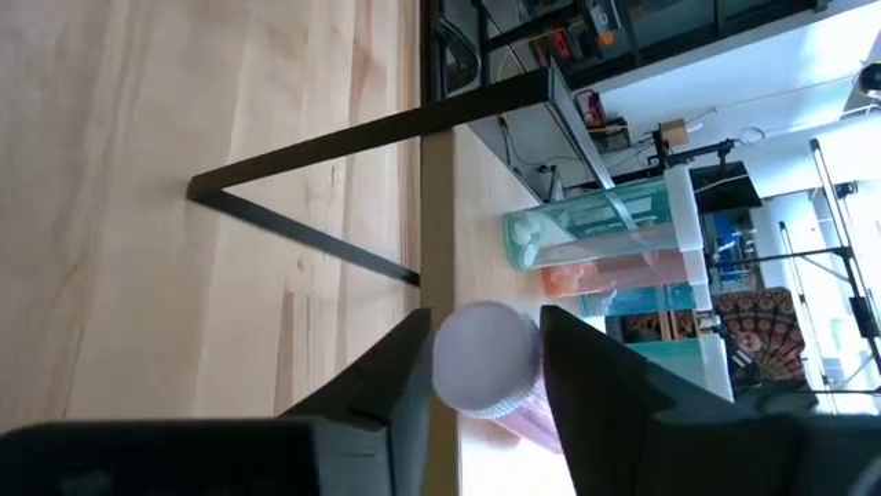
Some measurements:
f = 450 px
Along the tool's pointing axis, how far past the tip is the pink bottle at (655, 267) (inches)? Roughly 2.4in.
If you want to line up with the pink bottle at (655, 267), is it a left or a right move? Right.
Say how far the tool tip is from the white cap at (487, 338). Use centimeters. Roughly 1.2cm.
